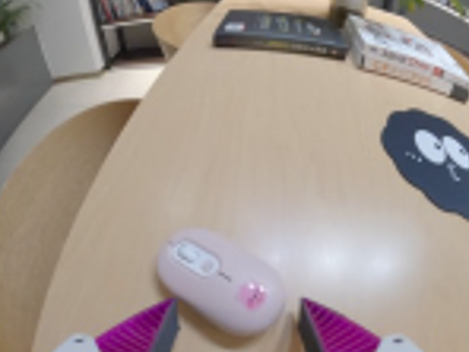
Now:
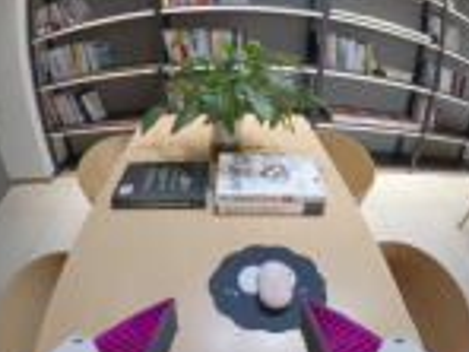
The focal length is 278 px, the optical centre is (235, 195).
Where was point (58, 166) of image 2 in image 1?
[109, 60]
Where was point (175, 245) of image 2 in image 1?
[320, 90]
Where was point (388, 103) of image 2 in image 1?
[464, 43]
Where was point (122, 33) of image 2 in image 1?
out of view
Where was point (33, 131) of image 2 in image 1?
[83, 24]
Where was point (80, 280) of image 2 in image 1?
[170, 122]
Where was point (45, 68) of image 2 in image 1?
out of view
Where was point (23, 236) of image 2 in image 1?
hidden
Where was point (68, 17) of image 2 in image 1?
out of view
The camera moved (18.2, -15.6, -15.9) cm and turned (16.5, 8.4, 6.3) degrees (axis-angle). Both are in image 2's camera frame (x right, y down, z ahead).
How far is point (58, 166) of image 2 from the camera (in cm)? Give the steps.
Same point in image 1: (109, 60)
Lens distortion: too large to triangulate
Depth ≈ 224.5 cm
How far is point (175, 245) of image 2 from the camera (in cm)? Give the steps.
Same point in image 1: (320, 90)
Lens distortion: too large to triangulate
Depth ≈ 57.7 cm
